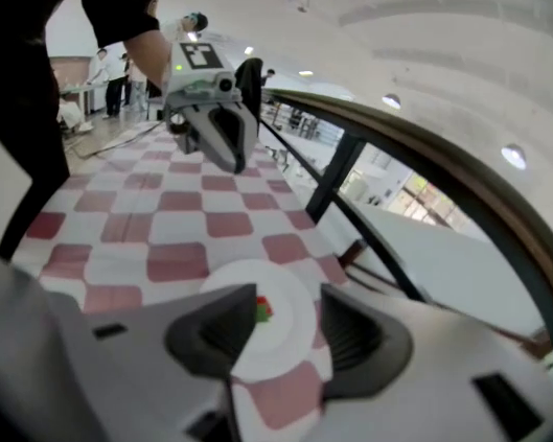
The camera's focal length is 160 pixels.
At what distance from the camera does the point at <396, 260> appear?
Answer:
about 28.8 cm
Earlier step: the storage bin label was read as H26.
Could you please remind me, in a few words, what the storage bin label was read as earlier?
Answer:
It was H26
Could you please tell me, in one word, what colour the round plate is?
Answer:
White
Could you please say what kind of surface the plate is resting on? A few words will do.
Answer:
A checked tablecloth
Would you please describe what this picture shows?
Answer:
A gripper's two dark fingers are over a plate holding a small red and green object on a checked tablecloth, with another gripper device and people further back.
